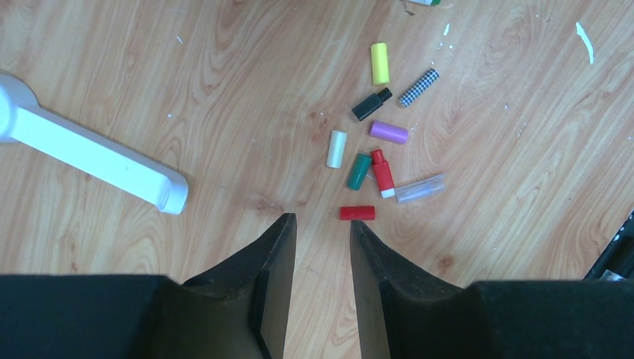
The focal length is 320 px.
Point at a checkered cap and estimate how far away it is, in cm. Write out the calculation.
Pixel: (419, 87)
Edge pixels: (401, 104), (436, 71)
Size in the image = √((436 - 401)² + (104 - 71)²) = 48 px
True size ≈ 3.7 cm
Depth = focal length · true size / size in the image = 320 · 3.7 / 48 = 24.7 cm
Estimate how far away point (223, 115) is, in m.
0.280
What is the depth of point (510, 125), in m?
0.264
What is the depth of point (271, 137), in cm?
28.1
